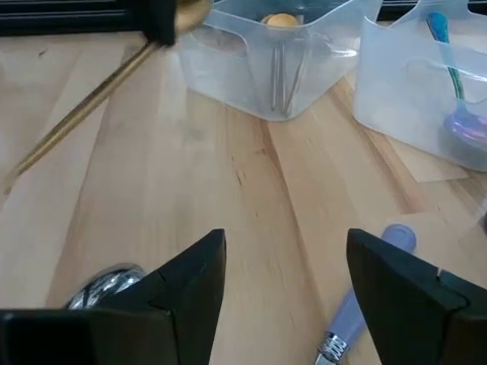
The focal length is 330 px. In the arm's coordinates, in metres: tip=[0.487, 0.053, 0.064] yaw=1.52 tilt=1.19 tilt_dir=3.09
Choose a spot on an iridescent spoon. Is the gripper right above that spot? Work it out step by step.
Iridescent spoon: at (471, 127)
Spot straight below the gripper: (280, 332)
Offset right in the picture: about 0.135 m
Offset up in the picture: about 0.124 m
Picture right, in the arm's axes = (cos(yaw), sin(yaw)) = (cos(1.52), sin(1.52)) = (0.051, 0.999)
Picture up, in the arm's axes = (-sin(yaw), cos(yaw)) = (-0.999, 0.051)
Move = offset right * picture right + offset up * picture up = 0.135 * (0.051, 0.999) + 0.124 * (-0.999, 0.051) = (-0.117, 0.141) m
New position = tip + move = (0.487, 0.053) + (-0.117, 0.141) = (0.370, 0.194) m
Length of the move = sqrt((-0.117)^2 + 0.141^2) = 0.183 m
Lined up (within 0.02 m)? 0.183 >= 0.02, so no
